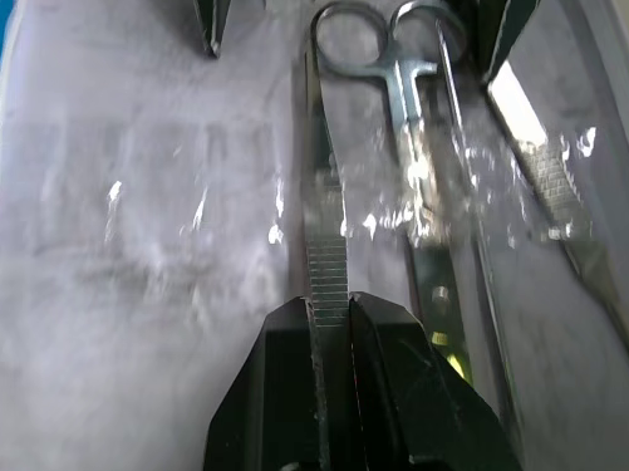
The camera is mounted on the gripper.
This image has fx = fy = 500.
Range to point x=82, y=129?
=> roughly 0.122 metres
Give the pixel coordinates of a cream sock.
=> no cream sock in this image
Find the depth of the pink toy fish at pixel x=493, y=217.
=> not found
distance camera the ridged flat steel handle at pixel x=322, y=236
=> roughly 0.110 metres
